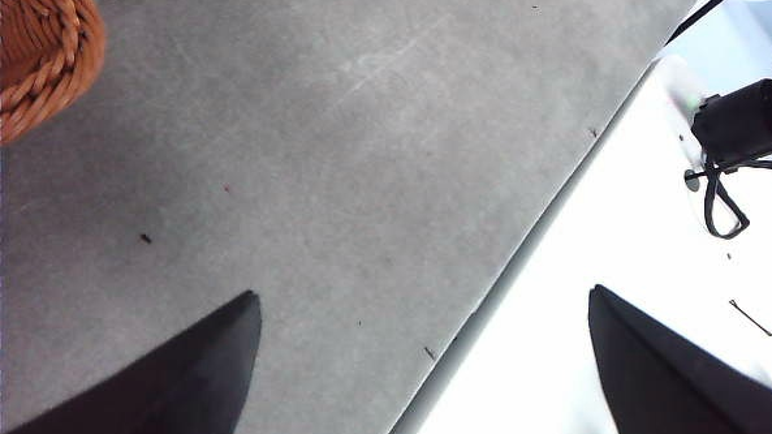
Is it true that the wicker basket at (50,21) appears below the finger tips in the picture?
No.
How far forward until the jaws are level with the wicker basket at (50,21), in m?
The wicker basket at (50,21): 0.119 meters.
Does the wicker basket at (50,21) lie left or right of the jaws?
I'm going with left.
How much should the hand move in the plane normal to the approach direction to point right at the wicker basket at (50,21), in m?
You'd move 0.140 meters to the left and 0.043 meters up.
